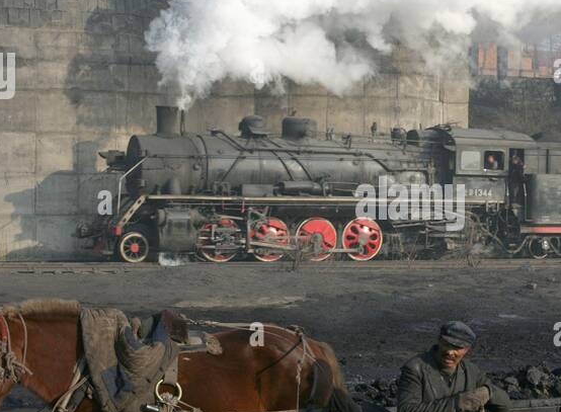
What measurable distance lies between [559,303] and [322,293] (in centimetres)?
436

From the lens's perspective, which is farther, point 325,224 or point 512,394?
point 325,224

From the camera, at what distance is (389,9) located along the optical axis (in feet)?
108

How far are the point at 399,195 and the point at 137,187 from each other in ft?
22.2

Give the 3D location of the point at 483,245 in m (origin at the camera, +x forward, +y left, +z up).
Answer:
(30.72, -5.63, -1.09)

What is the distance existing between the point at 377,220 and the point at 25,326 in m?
22.3

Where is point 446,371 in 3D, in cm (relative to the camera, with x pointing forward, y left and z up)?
(643, -96, -96)

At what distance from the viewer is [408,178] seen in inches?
1173

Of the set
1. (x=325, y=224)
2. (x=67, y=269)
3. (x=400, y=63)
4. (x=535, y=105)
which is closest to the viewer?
(x=67, y=269)

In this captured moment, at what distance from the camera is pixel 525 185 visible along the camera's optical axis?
30.6m

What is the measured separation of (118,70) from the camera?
33634mm

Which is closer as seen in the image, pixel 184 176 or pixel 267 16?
pixel 184 176

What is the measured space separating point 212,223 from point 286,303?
7967mm

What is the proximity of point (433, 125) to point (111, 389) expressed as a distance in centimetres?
3208

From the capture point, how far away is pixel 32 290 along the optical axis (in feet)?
67.5

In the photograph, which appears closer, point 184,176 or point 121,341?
point 121,341

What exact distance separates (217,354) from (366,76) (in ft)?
98.5

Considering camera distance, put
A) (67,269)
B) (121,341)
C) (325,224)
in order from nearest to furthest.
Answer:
1. (121,341)
2. (67,269)
3. (325,224)

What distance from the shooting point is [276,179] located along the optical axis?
1116 inches

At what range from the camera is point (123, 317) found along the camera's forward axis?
726 centimetres

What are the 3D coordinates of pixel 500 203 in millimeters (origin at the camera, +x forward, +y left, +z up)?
(30793, -6122, 67)

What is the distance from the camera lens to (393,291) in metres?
20.9

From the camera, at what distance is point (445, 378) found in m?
6.43
